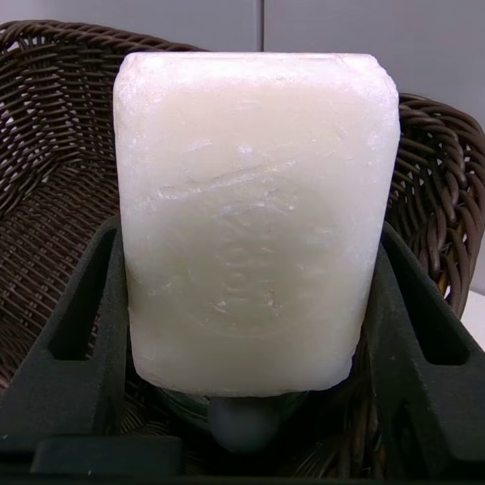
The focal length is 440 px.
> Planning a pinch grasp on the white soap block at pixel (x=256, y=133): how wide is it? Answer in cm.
6.0
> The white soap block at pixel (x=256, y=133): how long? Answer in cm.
8.5
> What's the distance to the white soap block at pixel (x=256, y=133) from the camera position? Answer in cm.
9.1
